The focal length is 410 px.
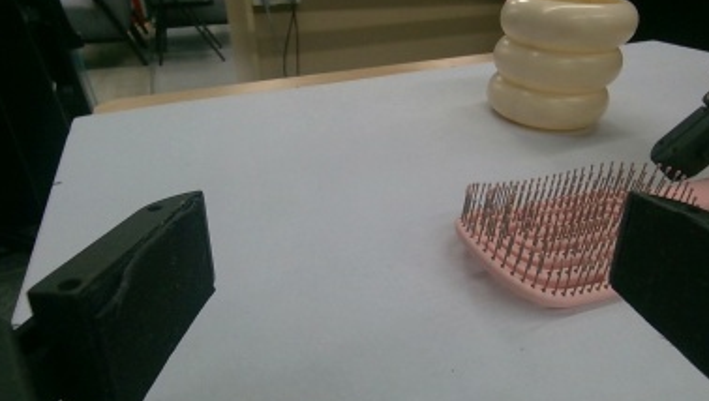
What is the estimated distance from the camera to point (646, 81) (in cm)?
46.0

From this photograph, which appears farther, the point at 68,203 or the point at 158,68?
the point at 158,68

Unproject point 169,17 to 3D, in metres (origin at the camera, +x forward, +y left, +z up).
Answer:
(3.281, 1.477, 1.466)

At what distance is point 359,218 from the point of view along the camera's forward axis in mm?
241

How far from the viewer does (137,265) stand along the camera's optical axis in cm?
7.0

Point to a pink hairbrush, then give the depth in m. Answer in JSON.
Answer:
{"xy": [548, 235], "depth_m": 0.210}

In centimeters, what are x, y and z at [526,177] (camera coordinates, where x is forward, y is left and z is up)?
(28.1, -12.0, 1.6)

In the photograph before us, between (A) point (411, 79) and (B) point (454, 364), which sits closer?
(B) point (454, 364)

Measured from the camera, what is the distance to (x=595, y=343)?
0.166 metres

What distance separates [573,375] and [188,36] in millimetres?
4004

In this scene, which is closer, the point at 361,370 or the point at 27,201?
the point at 361,370

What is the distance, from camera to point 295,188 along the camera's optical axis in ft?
0.882

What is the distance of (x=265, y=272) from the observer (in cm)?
20.3

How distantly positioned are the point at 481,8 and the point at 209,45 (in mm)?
2457

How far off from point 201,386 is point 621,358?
165 millimetres

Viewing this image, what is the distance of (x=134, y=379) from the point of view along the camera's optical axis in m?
0.070

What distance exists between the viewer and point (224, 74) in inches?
109.09

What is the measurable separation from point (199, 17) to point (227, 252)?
3.544m
